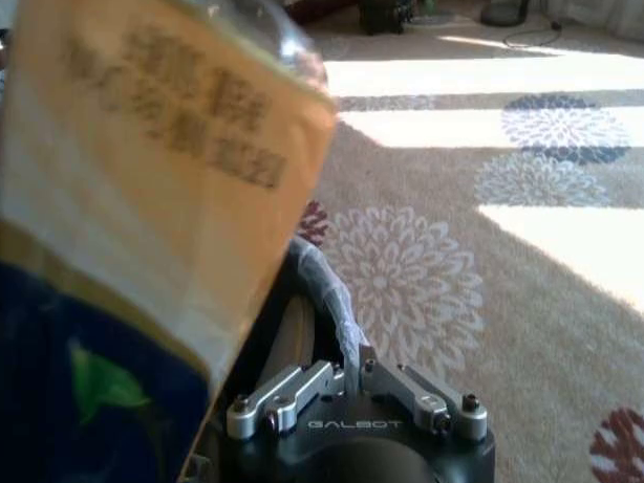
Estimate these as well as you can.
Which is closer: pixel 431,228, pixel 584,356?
Pixel 431,228 and pixel 584,356 differ in depth, and the closer of them is pixel 584,356.

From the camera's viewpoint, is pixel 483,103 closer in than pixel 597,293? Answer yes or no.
No.

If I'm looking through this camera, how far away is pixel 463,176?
The camera sees pixel 463,176 at a depth of 98.3 centimeters.

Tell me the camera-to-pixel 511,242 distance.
Looking through the camera, pixel 511,242 is about 80.6 centimeters away.

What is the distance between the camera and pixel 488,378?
The range from the camera to pixel 488,378 is 61.2 centimeters.

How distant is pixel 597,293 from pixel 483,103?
Pixel 483,103 and pixel 597,293 are 71.0 centimeters apart.

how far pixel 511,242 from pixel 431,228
Pixel 431,228 lies at a distance from pixel 511,242 of about 18.4 centimeters.

